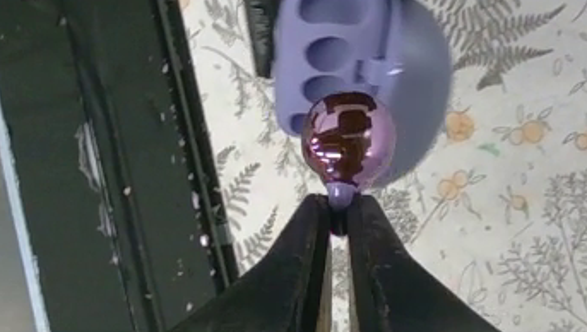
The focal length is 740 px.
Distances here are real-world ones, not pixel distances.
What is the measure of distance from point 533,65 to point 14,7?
34.3cm

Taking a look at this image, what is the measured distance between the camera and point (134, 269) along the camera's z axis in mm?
491

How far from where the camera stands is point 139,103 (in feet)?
1.609

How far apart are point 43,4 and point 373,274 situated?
457 mm

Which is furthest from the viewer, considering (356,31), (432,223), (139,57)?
(139,57)

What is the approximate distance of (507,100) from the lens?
43.6 centimetres

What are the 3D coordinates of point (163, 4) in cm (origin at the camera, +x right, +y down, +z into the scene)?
(-8.5, -10.7, 48.8)

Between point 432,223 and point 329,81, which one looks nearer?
point 329,81

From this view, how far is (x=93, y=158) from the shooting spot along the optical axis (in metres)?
0.496

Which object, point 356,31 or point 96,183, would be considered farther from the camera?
point 96,183

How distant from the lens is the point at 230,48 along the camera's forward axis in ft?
1.562

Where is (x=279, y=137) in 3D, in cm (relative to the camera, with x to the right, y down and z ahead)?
(-0.8, -1.8, 47.0)

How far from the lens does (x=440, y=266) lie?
1.468 feet

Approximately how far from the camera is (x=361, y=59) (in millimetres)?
196

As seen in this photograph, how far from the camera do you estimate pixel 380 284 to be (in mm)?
95

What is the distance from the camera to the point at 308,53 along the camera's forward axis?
19.6cm

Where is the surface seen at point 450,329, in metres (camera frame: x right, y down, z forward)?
(0.017, 0.018, 0.081)

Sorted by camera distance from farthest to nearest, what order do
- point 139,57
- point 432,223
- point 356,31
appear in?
point 139,57 → point 432,223 → point 356,31

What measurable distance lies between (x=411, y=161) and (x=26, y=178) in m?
0.369

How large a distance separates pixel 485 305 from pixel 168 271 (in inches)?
7.89

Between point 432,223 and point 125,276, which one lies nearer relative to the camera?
point 432,223

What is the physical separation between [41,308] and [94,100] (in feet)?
0.467
